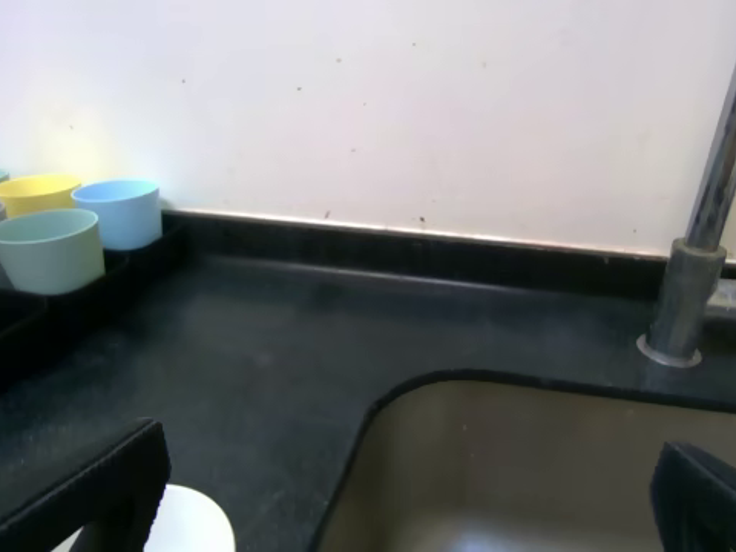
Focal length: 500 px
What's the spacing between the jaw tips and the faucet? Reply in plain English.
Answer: The gap between the jaw tips and the faucet is about 35.3 cm.
